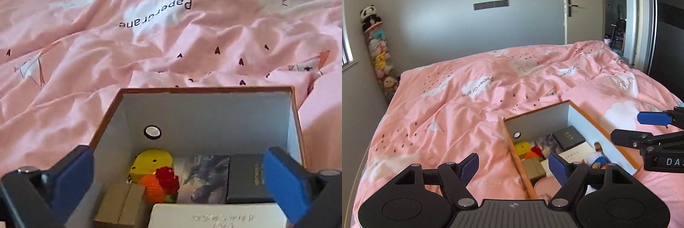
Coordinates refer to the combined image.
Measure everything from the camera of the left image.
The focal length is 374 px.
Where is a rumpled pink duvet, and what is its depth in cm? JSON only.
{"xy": [211, 38], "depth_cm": 67.9}
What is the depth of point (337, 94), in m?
0.449
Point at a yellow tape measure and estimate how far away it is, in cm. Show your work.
Position in the image: (149, 165)
Opposite edges: (128, 171), (170, 154)
Size in the image = √((170 - 128)² + (171 - 154)²) = 45 px
Actual size ≈ 5.9 cm
Depth = focal length × actual size / size in the image = 374 × 5.9 / 45 = 49.0 cm
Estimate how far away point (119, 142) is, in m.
0.438
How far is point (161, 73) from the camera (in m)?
0.620
